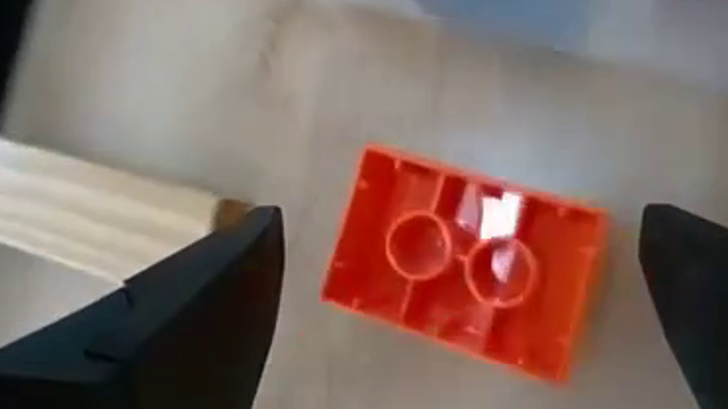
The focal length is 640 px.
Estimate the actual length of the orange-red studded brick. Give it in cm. Around 4.9 cm.
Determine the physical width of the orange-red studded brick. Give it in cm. Around 3.3 cm.
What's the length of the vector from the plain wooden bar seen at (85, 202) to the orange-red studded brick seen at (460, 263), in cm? Around 9.4 cm.
